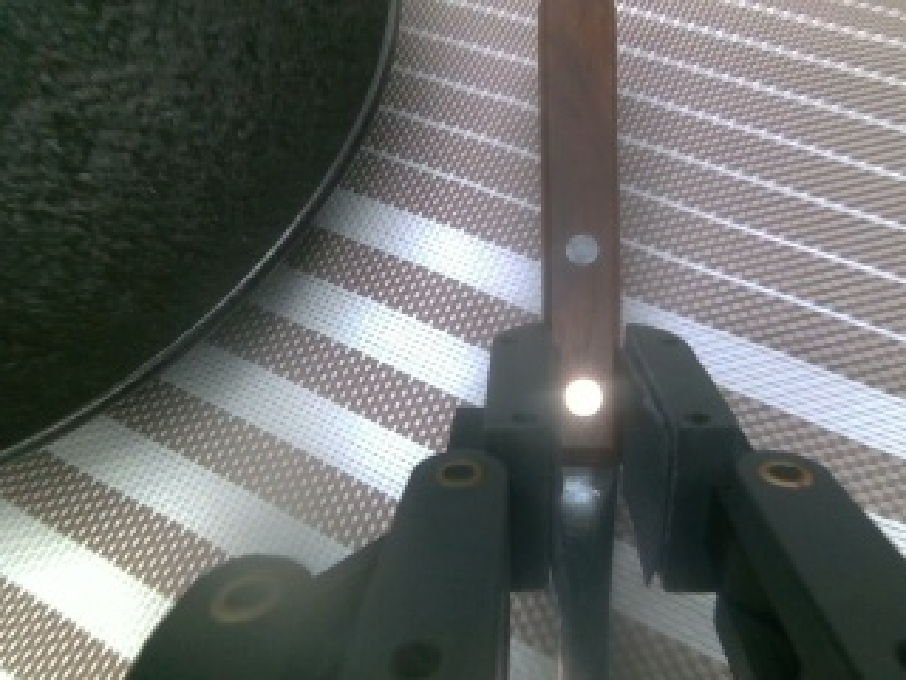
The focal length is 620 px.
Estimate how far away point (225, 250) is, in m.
0.119
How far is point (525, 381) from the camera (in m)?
0.082
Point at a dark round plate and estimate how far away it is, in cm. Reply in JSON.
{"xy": [148, 123], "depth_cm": 14.6}
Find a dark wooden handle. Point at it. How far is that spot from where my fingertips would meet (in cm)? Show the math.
Where the fingertips would meet: pixel (577, 375), depth ≈ 11.2 cm
Dark wooden handle: pixel (573, 49), depth ≈ 9.3 cm
Forward = object depth - fingertip depth = 9.3 - 11.2 = -1.9 cm
Right of the fingertips ≈ -0.2 cm
Down from the fingertips ≈ -5.0 cm
Distance = √(forward² + right² + down²) = √((-1.9)² + (-0.2)² + (-5.0)²) = 5.4 cm
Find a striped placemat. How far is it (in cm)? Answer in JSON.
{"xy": [819, 114], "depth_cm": 14.0}
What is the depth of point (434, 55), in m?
0.156
